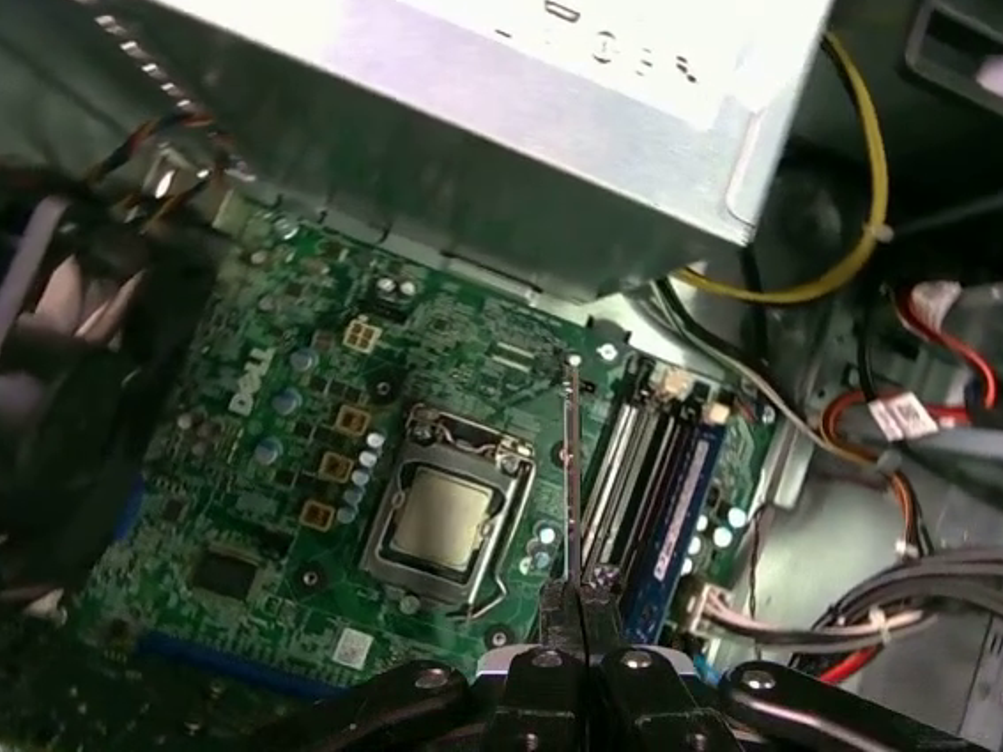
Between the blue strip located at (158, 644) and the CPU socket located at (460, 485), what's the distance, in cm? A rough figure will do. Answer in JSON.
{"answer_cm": 12}
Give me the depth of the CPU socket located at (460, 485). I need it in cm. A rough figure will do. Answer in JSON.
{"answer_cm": 26}
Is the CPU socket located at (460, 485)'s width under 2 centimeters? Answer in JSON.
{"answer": false}
